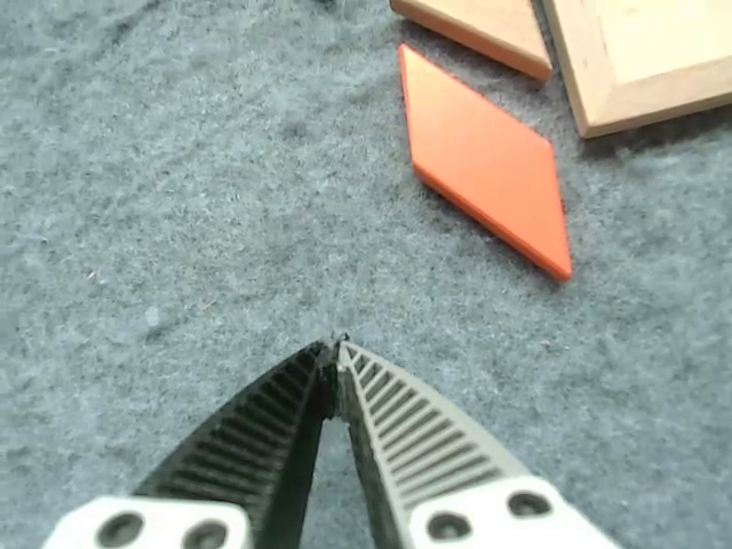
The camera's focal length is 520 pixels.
Query: The spot at (85, 93) vs the spot at (499, 46), which is nearer the lens?
Result: The spot at (499, 46)
Query: Looking at this photo, what's the depth of the orange parallelogram at (486, 170)?
Result: 5.1 inches
Query: Is the spot at (394, 498) further away from the camera than the spot at (660, 351)? (yes/no)
Result: No
Query: What's the z-distance of the spot at (367, 310) from the camera?
Result: 5.5 inches
Query: Report the depth value at the spot at (6, 419).
Result: 6.1 inches
